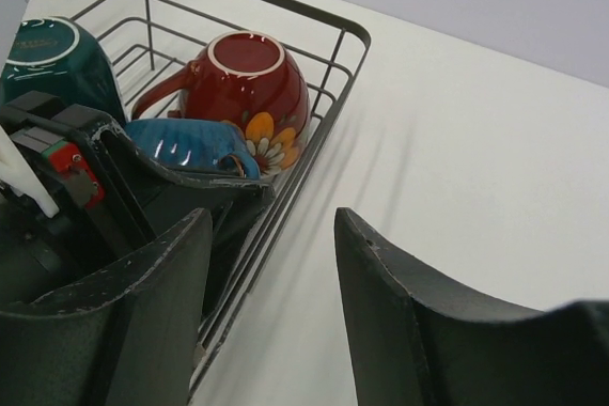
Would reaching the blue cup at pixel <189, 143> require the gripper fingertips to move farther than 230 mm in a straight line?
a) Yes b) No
b)
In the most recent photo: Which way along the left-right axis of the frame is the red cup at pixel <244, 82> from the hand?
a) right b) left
b)
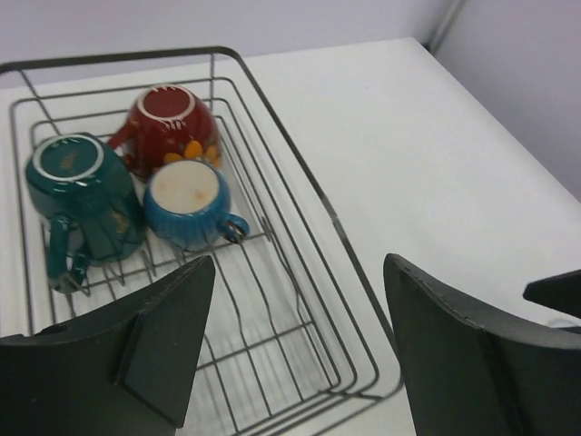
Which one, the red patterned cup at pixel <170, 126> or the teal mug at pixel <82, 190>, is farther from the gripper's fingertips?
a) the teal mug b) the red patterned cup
b)
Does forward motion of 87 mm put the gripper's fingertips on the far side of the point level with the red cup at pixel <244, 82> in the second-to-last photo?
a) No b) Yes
a)
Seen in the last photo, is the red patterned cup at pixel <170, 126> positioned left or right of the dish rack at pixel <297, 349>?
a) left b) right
a)
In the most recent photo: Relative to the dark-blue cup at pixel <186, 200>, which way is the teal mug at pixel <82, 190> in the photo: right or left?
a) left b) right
a)
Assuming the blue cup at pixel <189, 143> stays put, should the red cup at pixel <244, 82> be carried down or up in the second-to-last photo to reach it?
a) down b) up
a)
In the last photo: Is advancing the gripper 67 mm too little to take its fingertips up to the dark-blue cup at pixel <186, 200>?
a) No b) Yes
b)
